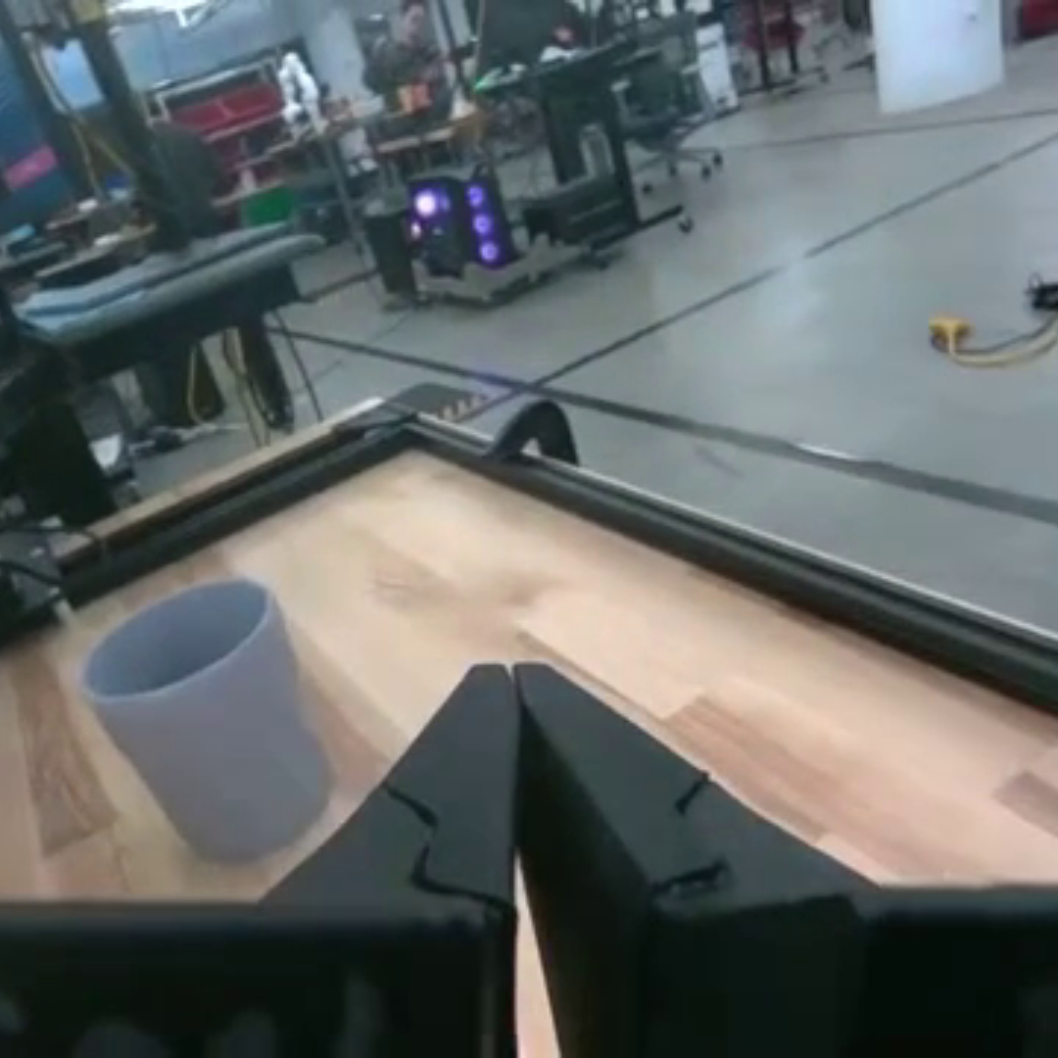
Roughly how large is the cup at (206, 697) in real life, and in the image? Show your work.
Real span ≈ 12.3 cm
Edge pixels: (159, 602), (281, 847)
Span in the image = √((281 − 159)² + (847 − 602)²) = 274 px
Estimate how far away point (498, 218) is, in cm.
466.2
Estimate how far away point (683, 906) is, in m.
0.057
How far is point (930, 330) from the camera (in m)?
2.951
